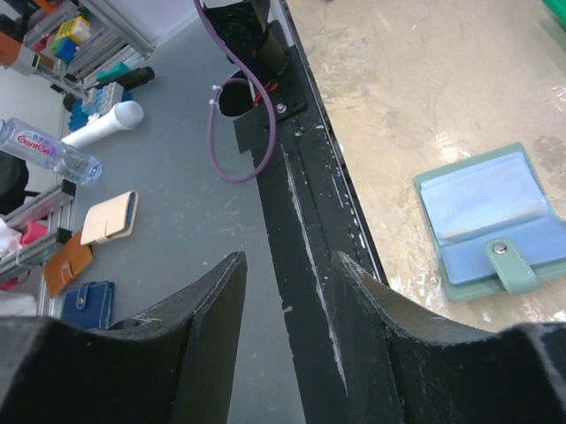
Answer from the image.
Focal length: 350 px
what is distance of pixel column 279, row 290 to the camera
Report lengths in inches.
15.8 in or so.

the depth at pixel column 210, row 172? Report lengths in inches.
The camera is 20.4 in from pixel column 210, row 172.

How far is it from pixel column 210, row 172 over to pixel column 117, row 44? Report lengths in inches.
Roughly 27.1 in in a straight line.

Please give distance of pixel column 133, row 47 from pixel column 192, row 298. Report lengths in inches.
Straight line: 30.6 in.

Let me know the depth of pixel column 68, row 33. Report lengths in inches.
About 40.0 in.

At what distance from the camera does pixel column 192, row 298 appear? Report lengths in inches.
Roughly 3.6 in.

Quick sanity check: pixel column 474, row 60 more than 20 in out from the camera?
No

